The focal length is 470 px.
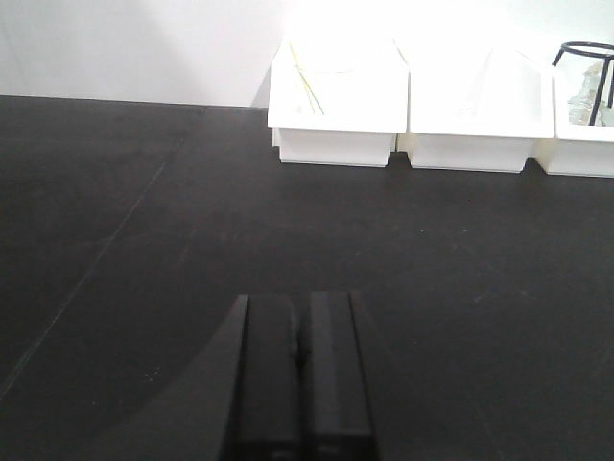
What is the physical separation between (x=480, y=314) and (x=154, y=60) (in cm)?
59.9

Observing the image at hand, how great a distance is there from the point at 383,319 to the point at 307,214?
152 mm

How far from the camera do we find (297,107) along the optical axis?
571 millimetres

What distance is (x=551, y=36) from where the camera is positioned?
0.68 metres

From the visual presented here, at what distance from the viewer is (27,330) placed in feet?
1.07

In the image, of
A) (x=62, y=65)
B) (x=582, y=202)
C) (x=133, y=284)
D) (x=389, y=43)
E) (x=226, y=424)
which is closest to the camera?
(x=226, y=424)

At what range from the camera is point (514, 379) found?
30.2cm

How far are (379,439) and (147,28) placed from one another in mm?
741

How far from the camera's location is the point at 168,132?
65.0cm

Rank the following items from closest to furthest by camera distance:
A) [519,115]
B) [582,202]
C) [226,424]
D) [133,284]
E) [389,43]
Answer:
[226,424]
[133,284]
[582,202]
[519,115]
[389,43]

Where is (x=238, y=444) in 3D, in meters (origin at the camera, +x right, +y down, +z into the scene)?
(-0.009, 0.035, 0.071)

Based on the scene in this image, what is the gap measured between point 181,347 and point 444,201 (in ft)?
1.02

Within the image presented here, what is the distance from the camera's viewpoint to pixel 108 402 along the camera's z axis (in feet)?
0.91

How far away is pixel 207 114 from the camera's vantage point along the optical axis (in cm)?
71.3

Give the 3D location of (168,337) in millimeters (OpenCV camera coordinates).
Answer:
(-87, 86, 323)

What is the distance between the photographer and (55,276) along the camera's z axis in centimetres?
37.7

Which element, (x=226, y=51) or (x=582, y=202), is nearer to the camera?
(x=582, y=202)

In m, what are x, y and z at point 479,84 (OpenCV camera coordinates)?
(0.264, -0.181, 0.697)

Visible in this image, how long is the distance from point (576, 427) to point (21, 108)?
78.0 cm

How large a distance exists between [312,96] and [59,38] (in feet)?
1.36

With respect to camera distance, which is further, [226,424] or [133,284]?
[133,284]

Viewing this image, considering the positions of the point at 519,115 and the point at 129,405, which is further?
the point at 519,115

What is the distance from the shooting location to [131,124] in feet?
2.21
